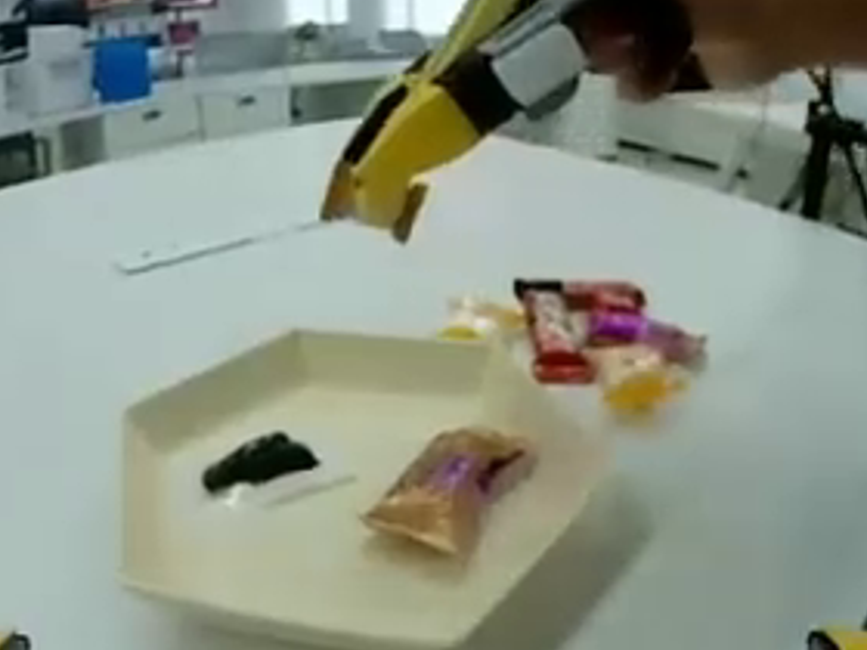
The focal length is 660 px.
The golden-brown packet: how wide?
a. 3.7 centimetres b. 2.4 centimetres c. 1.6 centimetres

a

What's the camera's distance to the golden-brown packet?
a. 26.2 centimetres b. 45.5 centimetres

a

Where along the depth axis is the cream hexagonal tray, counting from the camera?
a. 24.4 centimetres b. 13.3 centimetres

a

